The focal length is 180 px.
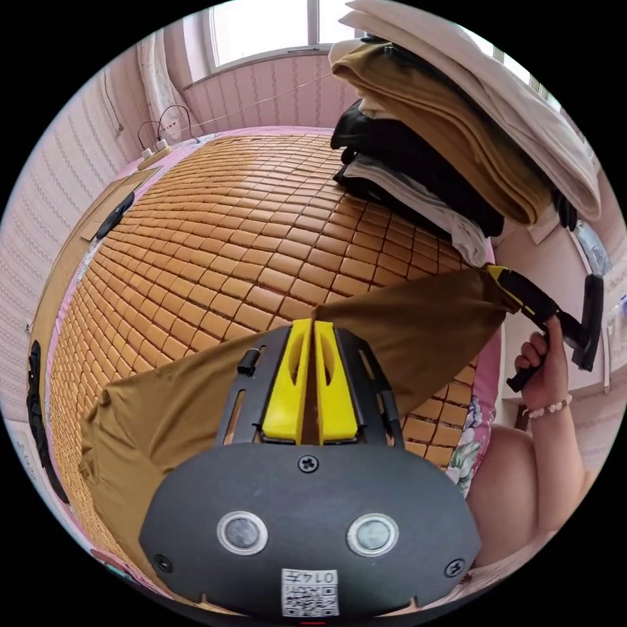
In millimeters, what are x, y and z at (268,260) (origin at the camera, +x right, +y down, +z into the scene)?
(-61, -78, 229)

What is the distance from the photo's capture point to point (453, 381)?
0.176 meters

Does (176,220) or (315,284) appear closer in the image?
(315,284)

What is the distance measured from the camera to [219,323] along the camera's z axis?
0.653 ft

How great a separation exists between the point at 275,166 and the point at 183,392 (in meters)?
0.460

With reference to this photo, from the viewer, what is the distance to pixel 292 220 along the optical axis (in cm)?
25.4

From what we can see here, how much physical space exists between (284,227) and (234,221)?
91mm

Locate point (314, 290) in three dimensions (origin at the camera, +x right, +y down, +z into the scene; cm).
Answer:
(-0.1, -3.5, 21.3)

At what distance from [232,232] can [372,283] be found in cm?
22.1

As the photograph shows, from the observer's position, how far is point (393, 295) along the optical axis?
0.206 m

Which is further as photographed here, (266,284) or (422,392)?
(266,284)

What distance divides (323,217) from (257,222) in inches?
4.05

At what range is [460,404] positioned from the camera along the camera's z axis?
0.547ft

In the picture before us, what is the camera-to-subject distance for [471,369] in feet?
0.588

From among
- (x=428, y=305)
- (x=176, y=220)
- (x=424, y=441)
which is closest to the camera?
(x=424, y=441)

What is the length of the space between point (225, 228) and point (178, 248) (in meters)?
0.090

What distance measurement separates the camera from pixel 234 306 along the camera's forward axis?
0.206 m

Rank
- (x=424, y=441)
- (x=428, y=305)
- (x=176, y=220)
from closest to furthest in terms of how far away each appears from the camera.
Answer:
(x=424, y=441) → (x=428, y=305) → (x=176, y=220)

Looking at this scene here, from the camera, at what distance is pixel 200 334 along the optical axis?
0.194 m

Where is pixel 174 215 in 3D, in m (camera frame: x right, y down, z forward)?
(-0.292, -0.216, 0.277)

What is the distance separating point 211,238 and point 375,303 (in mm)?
262

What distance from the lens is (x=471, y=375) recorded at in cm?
17.7
